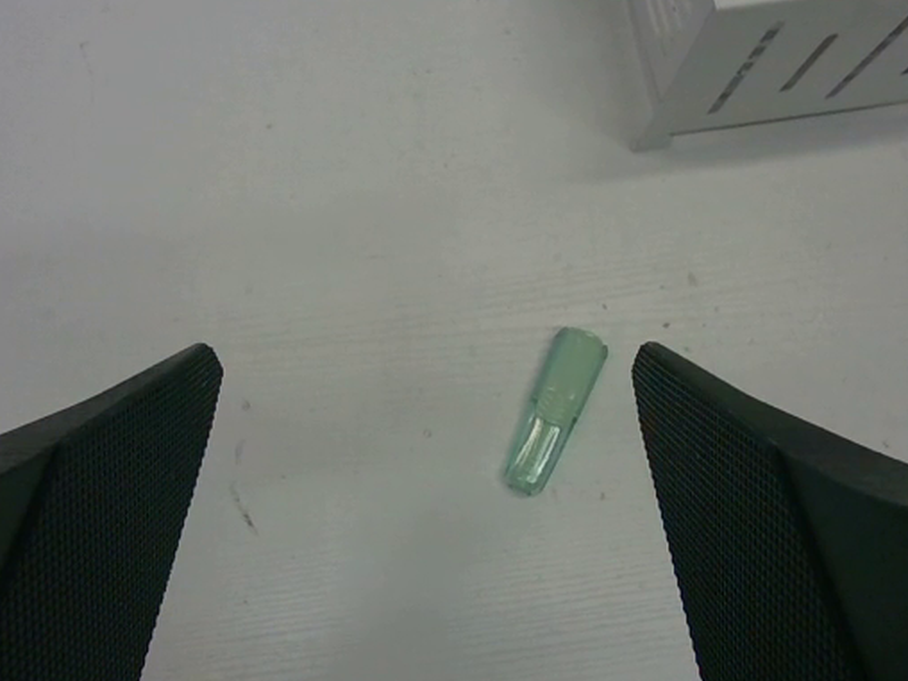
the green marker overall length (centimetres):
8.5
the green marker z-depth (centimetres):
34.7
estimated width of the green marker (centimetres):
2.3
